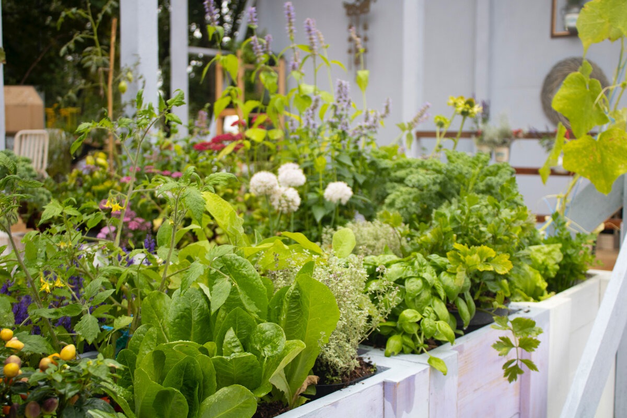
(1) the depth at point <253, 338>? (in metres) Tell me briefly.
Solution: The range from the camera to point <253, 338> is 1.58 m.
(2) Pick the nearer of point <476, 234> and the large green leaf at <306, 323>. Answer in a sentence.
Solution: Of point <476, 234> and the large green leaf at <306, 323>, the one in front from the camera's view is the large green leaf at <306, 323>.
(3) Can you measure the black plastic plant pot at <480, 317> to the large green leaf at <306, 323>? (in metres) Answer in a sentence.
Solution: From the black plastic plant pot at <480, 317> to the large green leaf at <306, 323> it is 0.53 m.
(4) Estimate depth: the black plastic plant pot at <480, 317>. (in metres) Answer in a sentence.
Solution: The camera sees the black plastic plant pot at <480, 317> at a depth of 1.97 m.
